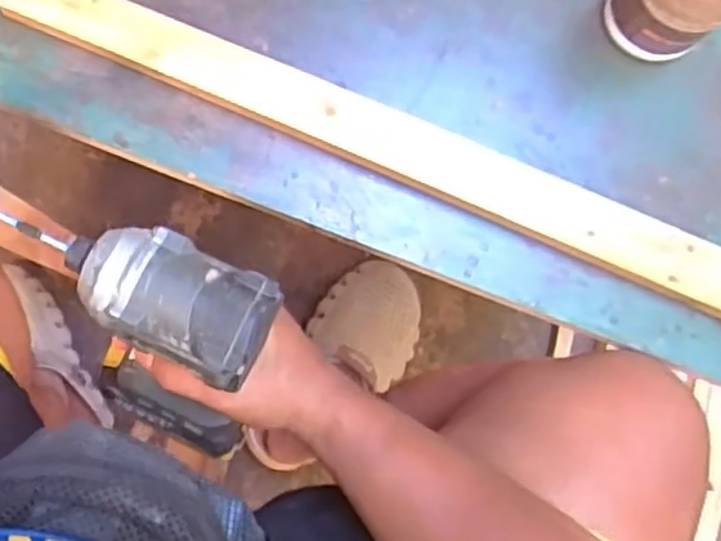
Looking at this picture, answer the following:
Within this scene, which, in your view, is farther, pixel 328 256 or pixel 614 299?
pixel 328 256

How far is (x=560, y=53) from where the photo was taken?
61.0cm

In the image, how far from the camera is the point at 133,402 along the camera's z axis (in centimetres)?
55.0

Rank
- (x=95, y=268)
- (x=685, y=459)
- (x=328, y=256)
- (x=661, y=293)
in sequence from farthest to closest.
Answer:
1. (x=328, y=256)
2. (x=661, y=293)
3. (x=685, y=459)
4. (x=95, y=268)

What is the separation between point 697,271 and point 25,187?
80.2cm

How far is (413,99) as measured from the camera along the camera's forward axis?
586mm

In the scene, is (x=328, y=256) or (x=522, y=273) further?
(x=328, y=256)

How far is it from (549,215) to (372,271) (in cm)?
42.3

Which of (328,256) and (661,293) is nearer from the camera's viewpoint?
(661,293)

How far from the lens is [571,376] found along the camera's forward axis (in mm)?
561

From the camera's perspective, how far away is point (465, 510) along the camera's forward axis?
1.355ft

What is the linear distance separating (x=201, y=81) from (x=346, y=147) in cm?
11.3

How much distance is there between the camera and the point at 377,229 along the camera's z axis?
1.869 feet

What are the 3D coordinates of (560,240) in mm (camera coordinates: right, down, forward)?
(135, -23, 582)

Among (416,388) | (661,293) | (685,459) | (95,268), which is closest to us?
(95,268)

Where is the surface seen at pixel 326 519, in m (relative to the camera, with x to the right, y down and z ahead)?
(-0.023, 0.145, 0.477)

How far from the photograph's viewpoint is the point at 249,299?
39.9 centimetres

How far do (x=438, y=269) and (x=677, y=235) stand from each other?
0.537 feet

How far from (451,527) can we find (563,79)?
34.9 centimetres

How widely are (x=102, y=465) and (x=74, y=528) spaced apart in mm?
33

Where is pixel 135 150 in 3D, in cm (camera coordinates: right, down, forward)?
(-16.3, -8.7, 55.0)

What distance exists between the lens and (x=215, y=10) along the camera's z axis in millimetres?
573

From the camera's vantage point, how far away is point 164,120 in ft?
1.828
